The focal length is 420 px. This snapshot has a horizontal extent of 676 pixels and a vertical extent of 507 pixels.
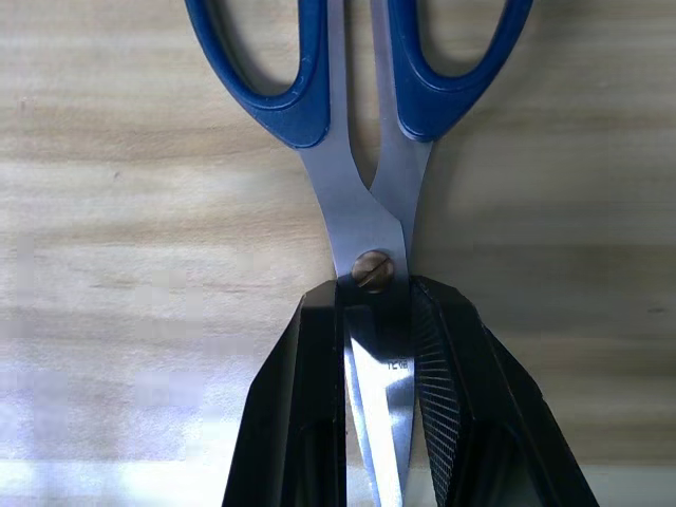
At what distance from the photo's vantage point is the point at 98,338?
0.11m

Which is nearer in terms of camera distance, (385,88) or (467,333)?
(467,333)

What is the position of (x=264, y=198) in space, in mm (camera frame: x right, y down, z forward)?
(-19, -15, 107)

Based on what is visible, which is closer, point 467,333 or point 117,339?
point 467,333

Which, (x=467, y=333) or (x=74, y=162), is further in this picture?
(x=74, y=162)

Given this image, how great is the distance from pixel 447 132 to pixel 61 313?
0.11 metres

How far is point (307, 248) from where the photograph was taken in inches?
4.26

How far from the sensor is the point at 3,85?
0.11m

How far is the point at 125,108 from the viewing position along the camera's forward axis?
106 millimetres

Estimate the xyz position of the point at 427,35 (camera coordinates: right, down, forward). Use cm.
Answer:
(2.2, -5.4, 10.1)

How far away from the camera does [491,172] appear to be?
0.340 feet

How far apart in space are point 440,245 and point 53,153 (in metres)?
0.10

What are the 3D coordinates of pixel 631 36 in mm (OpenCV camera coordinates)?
(71, -54, 100)

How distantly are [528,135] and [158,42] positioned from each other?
96mm

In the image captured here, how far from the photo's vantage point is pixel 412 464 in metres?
0.11

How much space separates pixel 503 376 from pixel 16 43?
13.8 centimetres

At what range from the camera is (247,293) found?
111 millimetres

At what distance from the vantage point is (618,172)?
10.4 centimetres

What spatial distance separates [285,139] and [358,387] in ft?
0.20

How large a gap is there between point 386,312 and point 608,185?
66mm

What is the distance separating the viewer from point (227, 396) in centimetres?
11.4
